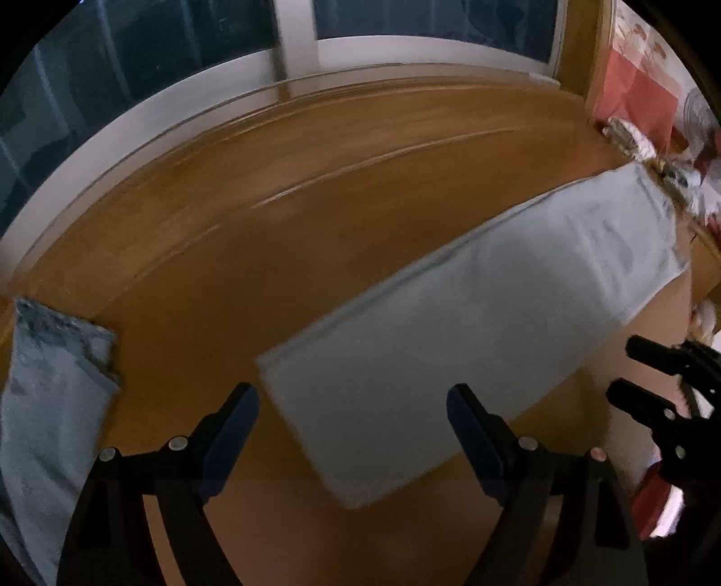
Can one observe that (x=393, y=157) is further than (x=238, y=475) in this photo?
Yes

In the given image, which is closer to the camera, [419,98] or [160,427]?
[160,427]

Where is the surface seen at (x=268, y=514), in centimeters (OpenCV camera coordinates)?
(-5.1, 12.2, 12.8)

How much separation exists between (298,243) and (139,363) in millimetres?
167

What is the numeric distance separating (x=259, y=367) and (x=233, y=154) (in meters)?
0.165

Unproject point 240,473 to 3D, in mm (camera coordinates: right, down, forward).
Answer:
(-70, 100, 140)

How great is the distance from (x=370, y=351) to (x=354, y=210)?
0.125m

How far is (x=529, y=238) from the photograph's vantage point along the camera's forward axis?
0.653 feet

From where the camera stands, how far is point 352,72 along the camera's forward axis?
0.643 ft

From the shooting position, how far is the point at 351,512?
129 millimetres

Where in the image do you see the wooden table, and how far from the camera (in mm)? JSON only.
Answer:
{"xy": [271, 235], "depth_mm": 218}

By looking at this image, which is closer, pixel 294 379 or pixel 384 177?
pixel 294 379

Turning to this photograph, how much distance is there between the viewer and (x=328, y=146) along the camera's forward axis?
0.219 m

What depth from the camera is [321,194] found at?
0.775 feet

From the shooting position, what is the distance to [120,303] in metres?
0.205

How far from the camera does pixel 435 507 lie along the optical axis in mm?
127

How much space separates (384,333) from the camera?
0.564 feet

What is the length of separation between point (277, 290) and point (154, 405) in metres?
0.130
